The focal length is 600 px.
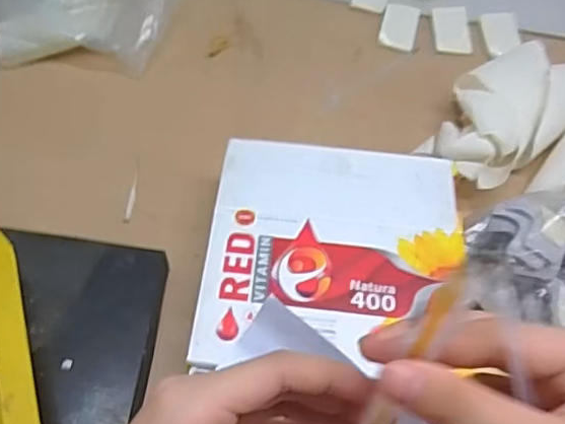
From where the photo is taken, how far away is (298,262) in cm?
36.2

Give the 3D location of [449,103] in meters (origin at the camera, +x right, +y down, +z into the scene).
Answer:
(0.131, -0.084, 0.506)

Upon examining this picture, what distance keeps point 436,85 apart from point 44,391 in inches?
15.10

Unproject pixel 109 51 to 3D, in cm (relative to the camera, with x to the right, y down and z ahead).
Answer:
(-14.6, -13.1, 50.1)

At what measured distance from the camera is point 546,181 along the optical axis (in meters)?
0.474

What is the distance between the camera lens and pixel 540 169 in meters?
0.479

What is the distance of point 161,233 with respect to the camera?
0.439m

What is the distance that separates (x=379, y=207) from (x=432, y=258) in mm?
47

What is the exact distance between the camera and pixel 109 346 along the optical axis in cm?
36.0

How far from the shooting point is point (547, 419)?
0.191 meters

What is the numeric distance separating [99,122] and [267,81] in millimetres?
148

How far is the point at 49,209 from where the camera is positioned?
16.91 inches

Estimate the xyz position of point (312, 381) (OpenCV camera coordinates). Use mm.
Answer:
(11, 66, 227)

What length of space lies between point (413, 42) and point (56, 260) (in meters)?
0.365

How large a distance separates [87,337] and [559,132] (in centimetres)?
37.3

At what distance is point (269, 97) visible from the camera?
1.715 ft

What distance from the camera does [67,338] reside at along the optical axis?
1.180 feet
